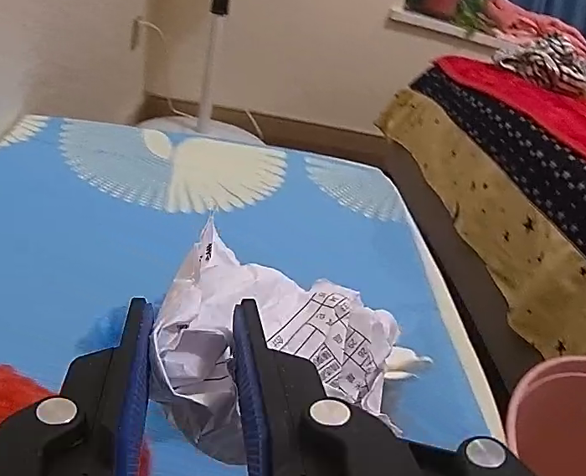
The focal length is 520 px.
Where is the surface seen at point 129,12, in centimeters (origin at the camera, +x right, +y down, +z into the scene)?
(-38.2, -54.4, 111.1)

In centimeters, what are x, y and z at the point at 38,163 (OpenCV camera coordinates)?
(-26.5, -7.6, 49.2)

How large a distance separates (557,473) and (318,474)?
0.529 m

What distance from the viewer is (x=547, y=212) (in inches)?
25.86

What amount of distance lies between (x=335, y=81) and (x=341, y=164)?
3.550ft

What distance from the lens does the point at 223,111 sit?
1.619 metres

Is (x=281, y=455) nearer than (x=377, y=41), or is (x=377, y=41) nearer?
(x=281, y=455)

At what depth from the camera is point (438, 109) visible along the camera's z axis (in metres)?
1.078

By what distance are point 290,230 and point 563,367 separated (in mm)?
296

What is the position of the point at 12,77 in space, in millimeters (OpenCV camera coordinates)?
(-324, -187, 519)

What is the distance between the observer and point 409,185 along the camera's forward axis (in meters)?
1.161

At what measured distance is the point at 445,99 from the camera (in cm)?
104.9

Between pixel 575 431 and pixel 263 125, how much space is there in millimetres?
1379

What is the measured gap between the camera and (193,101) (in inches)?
62.75

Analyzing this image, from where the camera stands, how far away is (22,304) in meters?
0.319

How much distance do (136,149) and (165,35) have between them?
3.546 ft

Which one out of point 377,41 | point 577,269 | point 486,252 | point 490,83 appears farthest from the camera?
point 377,41

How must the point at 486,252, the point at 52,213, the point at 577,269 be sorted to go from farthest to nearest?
the point at 486,252 > the point at 577,269 > the point at 52,213

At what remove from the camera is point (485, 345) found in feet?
2.485

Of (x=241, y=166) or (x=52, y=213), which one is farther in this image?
(x=241, y=166)

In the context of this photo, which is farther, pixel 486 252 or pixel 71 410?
pixel 486 252

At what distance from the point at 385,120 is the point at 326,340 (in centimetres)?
123.6

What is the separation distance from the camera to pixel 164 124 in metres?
1.454
